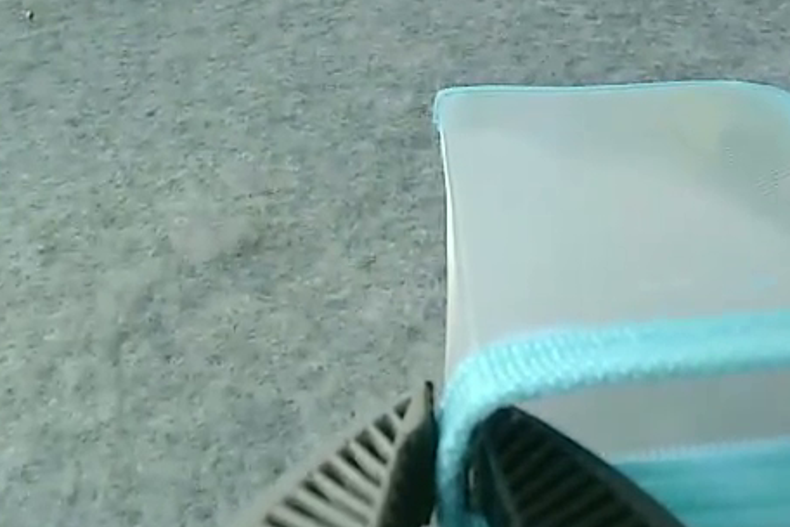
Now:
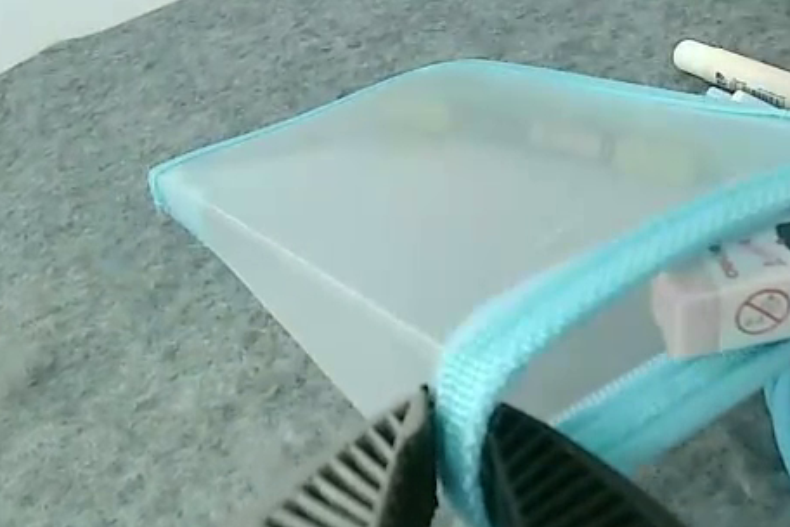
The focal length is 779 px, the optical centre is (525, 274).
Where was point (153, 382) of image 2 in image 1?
[347, 284]
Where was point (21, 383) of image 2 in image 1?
[230, 251]
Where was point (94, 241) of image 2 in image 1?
[313, 139]
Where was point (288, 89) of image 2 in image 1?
[519, 43]
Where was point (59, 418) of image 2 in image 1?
[255, 293]
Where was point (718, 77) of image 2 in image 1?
out of view
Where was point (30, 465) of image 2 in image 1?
[222, 328]
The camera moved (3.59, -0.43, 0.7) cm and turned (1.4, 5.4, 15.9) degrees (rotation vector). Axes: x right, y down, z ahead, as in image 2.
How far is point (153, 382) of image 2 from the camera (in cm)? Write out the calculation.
Same point in image 1: (347, 284)
Lens distortion: small
Corrected for the turn = (347, 284) rotated by (-1.4, -5.4, -15.9) degrees = (281, 363)
Shift in x = 281 − 153 = 128 px
Pixels from centre = 281 − 525 = -244 px
Depth = (focal length × move right − pixels from centre × move ahead) / shift = (779 × 3.59 − (-244) × 0.7) / 128 = (2796.61 − (-170.8)) / 128 = 2967.41 / 128 = 23.2 cm
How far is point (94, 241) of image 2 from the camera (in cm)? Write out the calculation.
Same point in image 1: (313, 139)
Lens distortion: small
Corrected for the turn = (313, 139) rotated by (-1.4, -5.4, -15.9) degrees = (206, 230)
Shift in x = 206 − 94 = 112 px
Pixels from centre = 206 − 525 = -319 px
Depth = (focal length × move right − pixels from centre × move ahead) / shift = (779 × 3.59 − (-319) × 0.7) / 112 = (2796.61 − (-223.3)) / 112 = 3019.91 / 112 = 27.0 cm
